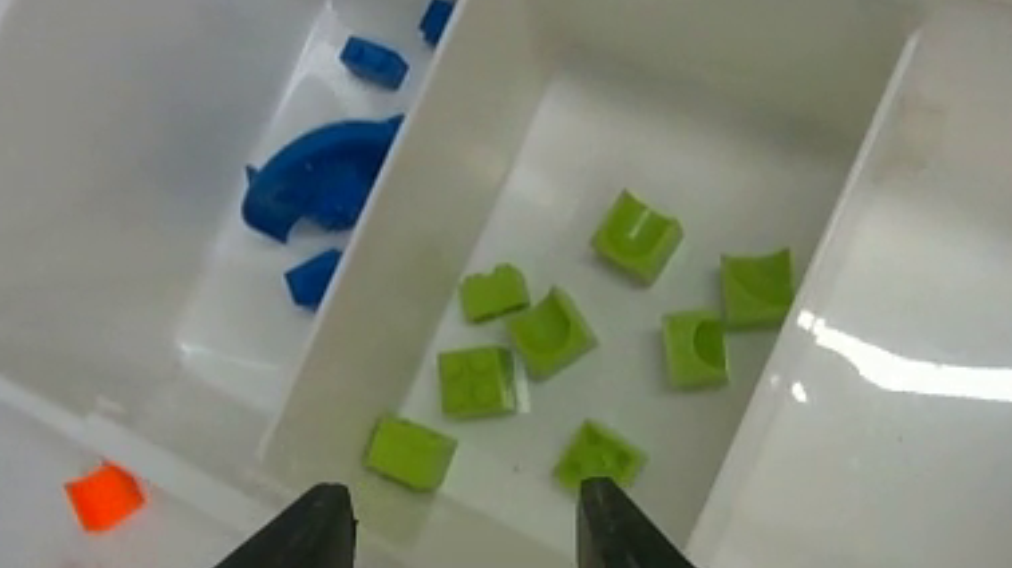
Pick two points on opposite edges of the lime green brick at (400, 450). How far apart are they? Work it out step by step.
Physical size ≈ 2.0 cm
Edges: (370, 438), (445, 468)
Size in the image = √((445 - 370)² + (468 - 438)²) = 81 px
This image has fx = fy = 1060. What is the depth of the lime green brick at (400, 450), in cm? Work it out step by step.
Distance from the camera = focal length · physical size / size in the image = 1060 · 2.0 / 81 = 26.2 cm
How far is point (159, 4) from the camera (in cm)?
25.2
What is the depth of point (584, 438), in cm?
25.1
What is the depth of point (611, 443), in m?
0.249
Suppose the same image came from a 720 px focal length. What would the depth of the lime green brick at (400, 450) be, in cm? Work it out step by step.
Distance from the camera = focal length · physical size / size in the image = 720 · 2.0 / 81 = 17.8 cm
